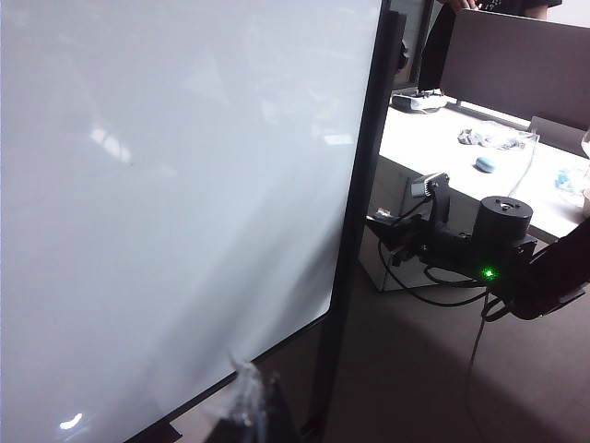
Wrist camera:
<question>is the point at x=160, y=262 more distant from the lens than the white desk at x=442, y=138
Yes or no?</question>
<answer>No</answer>
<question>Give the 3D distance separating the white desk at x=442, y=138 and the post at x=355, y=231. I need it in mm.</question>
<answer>About 868 millimeters</answer>
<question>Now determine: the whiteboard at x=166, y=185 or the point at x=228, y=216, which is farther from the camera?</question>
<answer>The point at x=228, y=216</answer>
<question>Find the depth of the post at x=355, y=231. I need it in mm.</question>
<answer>About 657 millimeters</answer>
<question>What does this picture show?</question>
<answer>A tilted view of a large glossy white panel with a dark edge on the left, and a black robot arm with cables beside a bright tabletop holding a few small items on the right.</answer>
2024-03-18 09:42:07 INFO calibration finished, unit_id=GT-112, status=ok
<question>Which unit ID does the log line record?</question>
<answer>The log line records the unit ID GT-112.</answer>
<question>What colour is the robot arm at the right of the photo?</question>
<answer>Black</answer>
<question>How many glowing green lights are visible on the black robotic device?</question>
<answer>There is one glowing green light.</answer>
